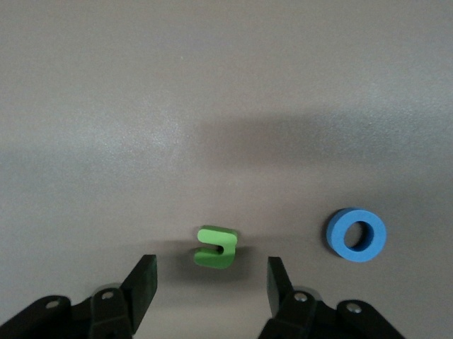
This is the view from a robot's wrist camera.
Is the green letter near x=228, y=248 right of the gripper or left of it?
Right, I think.
